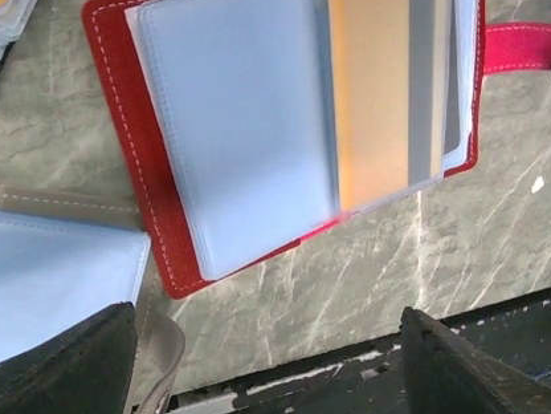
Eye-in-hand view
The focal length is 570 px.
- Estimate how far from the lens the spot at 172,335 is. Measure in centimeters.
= 21.1
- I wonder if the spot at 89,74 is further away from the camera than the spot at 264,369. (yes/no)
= No.
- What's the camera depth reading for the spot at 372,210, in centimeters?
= 25.6
